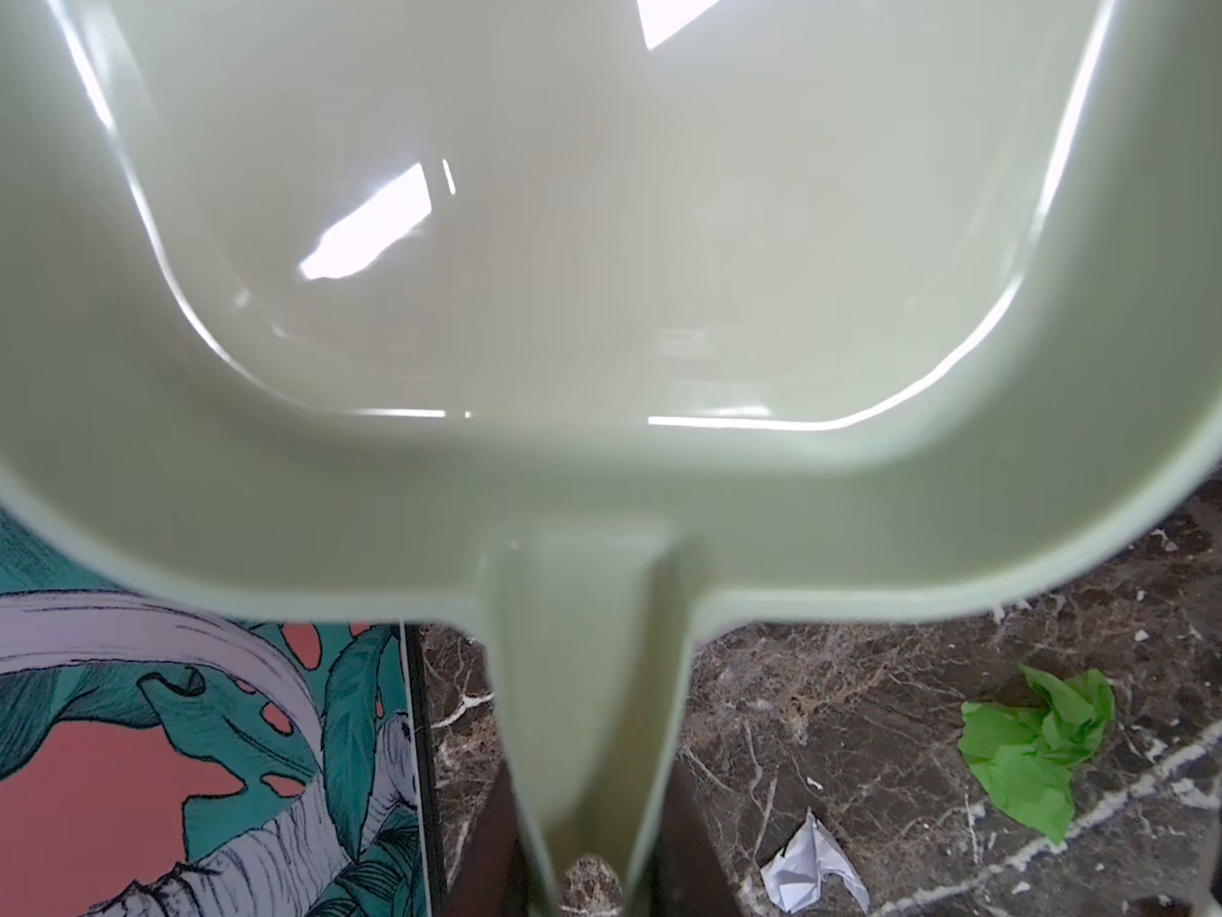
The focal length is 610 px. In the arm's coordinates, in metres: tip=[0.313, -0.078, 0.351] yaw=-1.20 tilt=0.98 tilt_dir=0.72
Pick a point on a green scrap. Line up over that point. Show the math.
Green scrap: pixel (1023, 747)
Going straight down, the gripper lands at: (836, 749)
Offset right in the image ≈ 0.097 m
Offset up in the image ≈ 0.001 m
Image right, in the arm's axes = (cos(yaw), sin(yaw)) = (cos(-1.20), sin(-1.20)) = (0.362, -0.932)
Image up, in the arm's axes = (-sin(yaw), cos(yaw)) = (0.932, 0.362)
Move = offset right × image right + offset up × image up = 0.097 × (0.362, -0.932) + 0.001 × (0.932, 0.362) = (0.036, -0.090) m
New position = tip + move = (0.313, -0.078) + (0.036, -0.090) = (0.349, -0.168) m
Distance to move = √(0.036² + (-0.090)²) = 0.097 m
Already lined up (within 0.02 m)? 0.097 ≥ 0.02, so no
